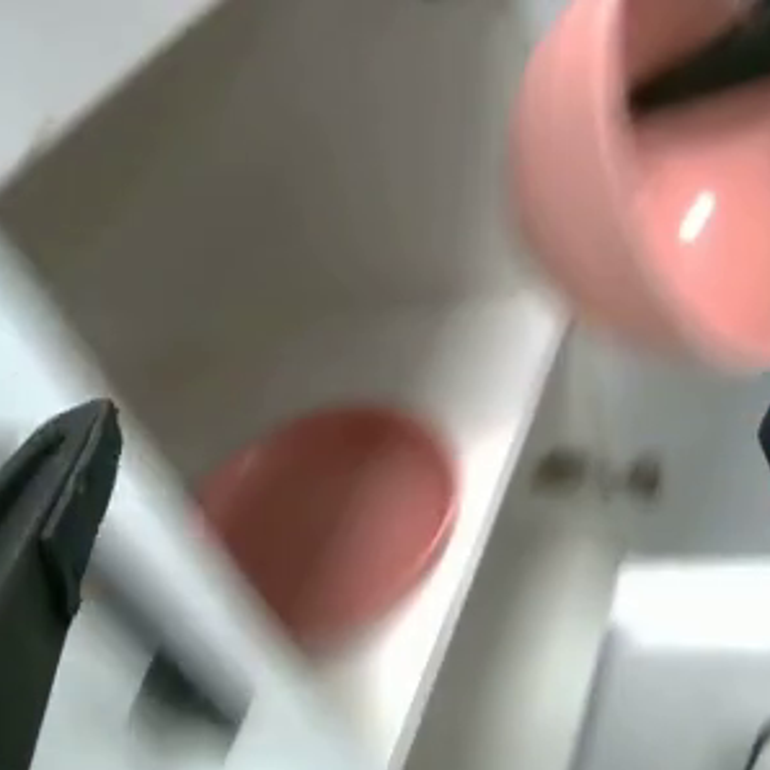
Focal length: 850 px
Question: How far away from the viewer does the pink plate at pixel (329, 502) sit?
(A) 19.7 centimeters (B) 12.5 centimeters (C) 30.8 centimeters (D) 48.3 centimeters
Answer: (D)

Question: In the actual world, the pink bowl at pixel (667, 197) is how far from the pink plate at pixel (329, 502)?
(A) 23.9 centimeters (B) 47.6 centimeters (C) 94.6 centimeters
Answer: (A)

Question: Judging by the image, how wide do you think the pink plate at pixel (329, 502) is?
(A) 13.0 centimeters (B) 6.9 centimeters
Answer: (A)

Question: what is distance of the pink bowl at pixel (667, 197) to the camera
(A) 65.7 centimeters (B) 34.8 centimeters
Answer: (B)

